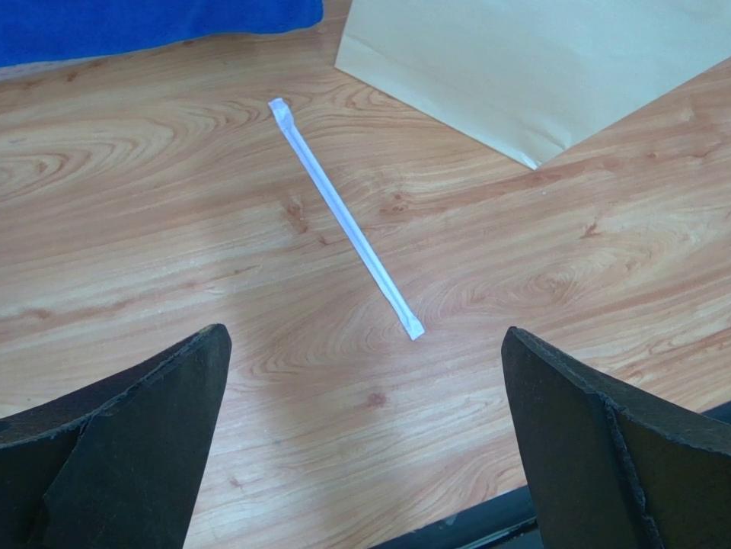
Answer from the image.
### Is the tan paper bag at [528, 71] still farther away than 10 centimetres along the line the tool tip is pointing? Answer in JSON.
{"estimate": true}

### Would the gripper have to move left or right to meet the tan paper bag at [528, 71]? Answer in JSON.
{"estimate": "right"}

